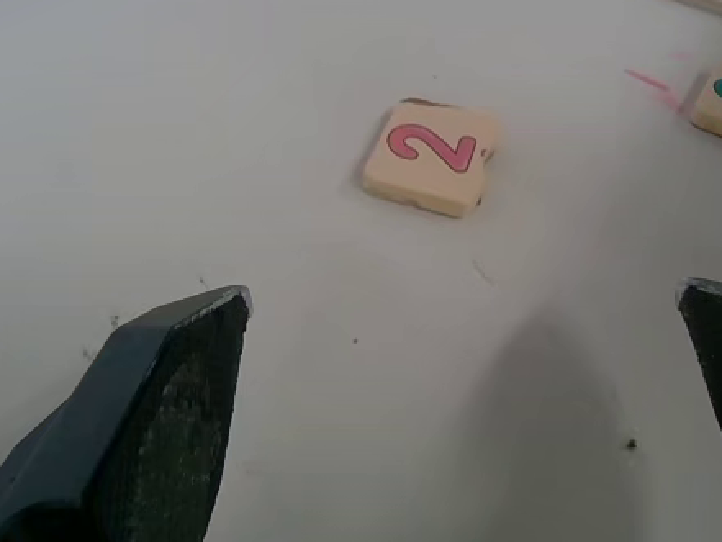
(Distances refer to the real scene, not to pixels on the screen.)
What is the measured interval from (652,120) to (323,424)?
0.428 feet

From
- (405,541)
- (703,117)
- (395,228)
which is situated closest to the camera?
(405,541)

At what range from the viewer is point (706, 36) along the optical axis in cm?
20.9

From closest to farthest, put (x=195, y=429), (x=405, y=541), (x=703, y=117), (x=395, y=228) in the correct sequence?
(x=195, y=429) < (x=405, y=541) < (x=395, y=228) < (x=703, y=117)

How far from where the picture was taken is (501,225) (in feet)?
0.49

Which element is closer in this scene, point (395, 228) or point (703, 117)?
point (395, 228)

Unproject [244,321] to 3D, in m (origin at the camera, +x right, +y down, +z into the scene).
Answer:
(-0.018, 0.008, 0.100)

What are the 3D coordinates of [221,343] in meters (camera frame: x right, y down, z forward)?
(-0.019, 0.010, 0.091)

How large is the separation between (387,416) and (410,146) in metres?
0.07

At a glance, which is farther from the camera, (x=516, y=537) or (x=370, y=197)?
(x=370, y=197)

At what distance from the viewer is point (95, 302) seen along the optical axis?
0.13 metres

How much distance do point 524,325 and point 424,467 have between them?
37mm

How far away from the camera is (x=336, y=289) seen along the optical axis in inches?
5.33

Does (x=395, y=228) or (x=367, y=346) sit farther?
(x=395, y=228)

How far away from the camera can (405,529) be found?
104 millimetres

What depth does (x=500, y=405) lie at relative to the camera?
0.389ft

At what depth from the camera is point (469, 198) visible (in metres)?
0.15

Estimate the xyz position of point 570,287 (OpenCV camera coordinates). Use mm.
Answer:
(45, 4, 137)

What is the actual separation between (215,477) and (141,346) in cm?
2.4

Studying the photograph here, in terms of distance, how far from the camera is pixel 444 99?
0.591 ft

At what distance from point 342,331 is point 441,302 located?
2.2 centimetres

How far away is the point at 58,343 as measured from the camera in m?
0.13
